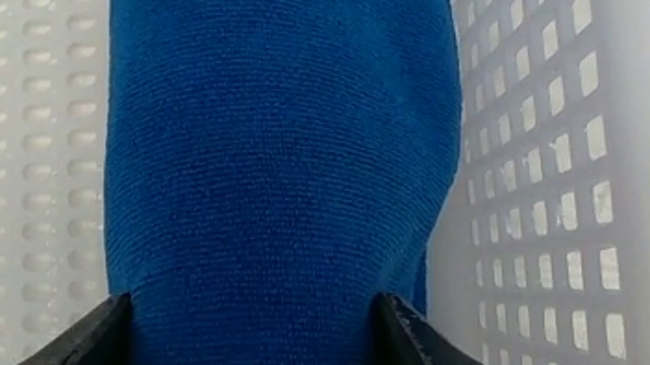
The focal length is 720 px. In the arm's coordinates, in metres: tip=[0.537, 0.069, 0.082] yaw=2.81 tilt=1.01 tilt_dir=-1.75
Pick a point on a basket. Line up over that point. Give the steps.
Basket: pixel (619, 102)
Spot straight below the gripper: (257, 303)
Offset right in the image ≈ 0.083 m
Offset up in the image ≈ 0.051 m
Image right, in the arm's axes = (cos(yaw), sin(yaw)) = (cos(2.81), sin(2.81)) = (-0.946, 0.326)
Image up, in the arm's axes = (-sin(yaw), cos(yaw)) = (-0.326, -0.946)
Move = offset right × image right + offset up × image up = 0.083 × (-0.946, 0.326) + 0.051 × (-0.326, -0.946) = (-0.095, -0.021) m
Goal = tip + move = (0.537, 0.069) + (-0.095, -0.021) = (0.442, 0.048) m
Distance to move = √((-0.095)² + (-0.021)²) = 0.097 m
Already lined up (within 0.02 m)? 0.097 ≥ 0.02, so no
